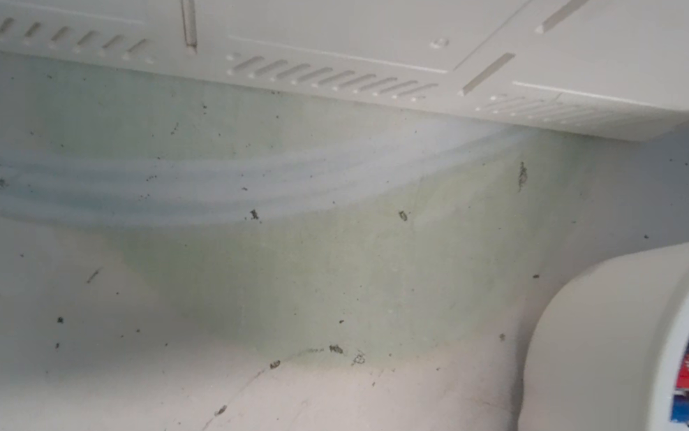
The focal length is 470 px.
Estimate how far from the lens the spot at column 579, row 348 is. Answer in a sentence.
Measured from the camera, the spot at column 579, row 348 is 13.6 cm away.
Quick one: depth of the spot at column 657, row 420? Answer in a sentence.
The z-distance from the camera to the spot at column 657, row 420 is 10.4 cm.
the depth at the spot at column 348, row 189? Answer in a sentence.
Looking through the camera, the spot at column 348, row 189 is about 15.9 cm away.
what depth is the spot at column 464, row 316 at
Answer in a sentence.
The camera's distance to the spot at column 464, row 316 comes out to 16.6 cm.
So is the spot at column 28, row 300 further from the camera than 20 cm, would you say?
no
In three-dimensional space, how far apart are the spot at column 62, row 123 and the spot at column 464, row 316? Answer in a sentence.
The spot at column 62, row 123 and the spot at column 464, row 316 are 14.0 cm apart.
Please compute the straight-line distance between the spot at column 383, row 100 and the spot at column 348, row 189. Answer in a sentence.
The spot at column 348, row 189 lies at a distance from the spot at column 383, row 100 of about 2.8 cm.
